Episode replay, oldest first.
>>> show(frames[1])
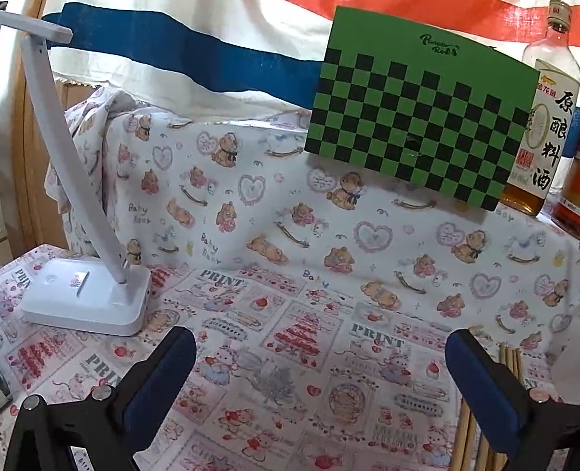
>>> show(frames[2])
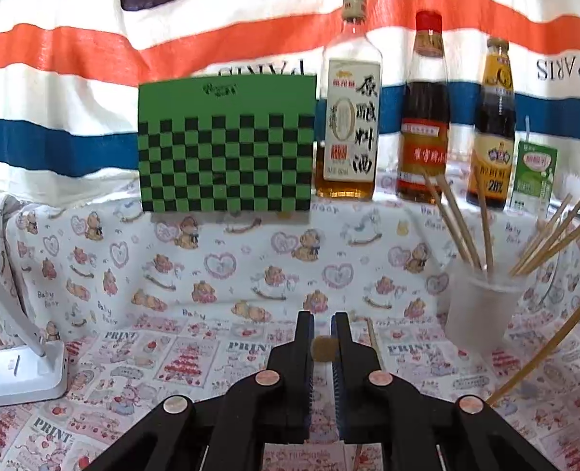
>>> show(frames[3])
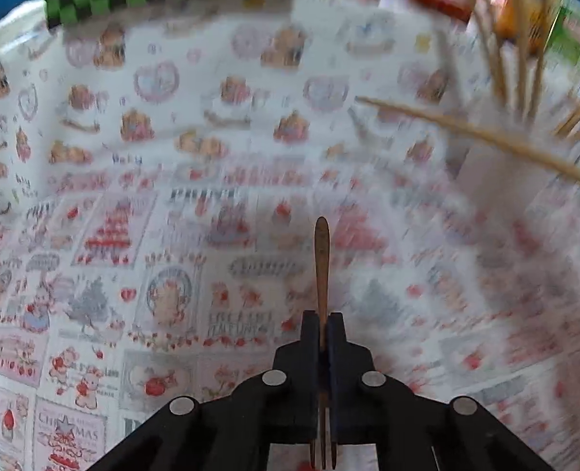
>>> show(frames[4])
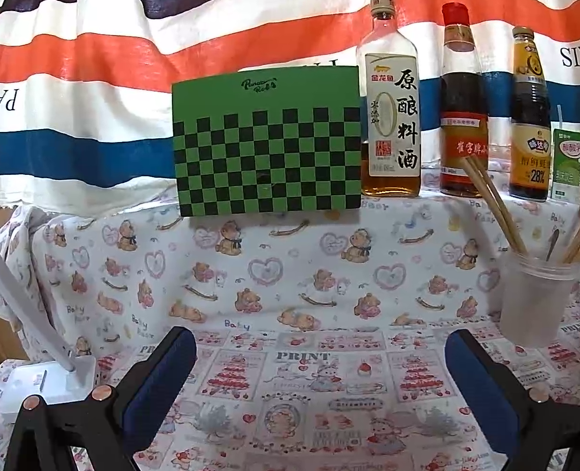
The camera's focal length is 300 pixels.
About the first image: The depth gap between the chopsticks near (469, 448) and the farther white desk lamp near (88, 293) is 0.066 m.
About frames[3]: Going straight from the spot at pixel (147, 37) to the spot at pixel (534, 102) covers 0.276 m.
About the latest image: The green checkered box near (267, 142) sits 0.251 m from the camera.
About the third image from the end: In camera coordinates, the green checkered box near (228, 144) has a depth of 0.259 m.
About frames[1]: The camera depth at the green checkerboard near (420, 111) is 0.197 m.
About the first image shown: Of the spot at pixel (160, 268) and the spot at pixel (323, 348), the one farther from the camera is the spot at pixel (160, 268).
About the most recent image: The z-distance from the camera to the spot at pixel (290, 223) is 0.292 m.
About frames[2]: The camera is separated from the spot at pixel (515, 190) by 0.344 m.
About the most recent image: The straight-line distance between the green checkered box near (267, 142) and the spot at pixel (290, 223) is 0.084 m.
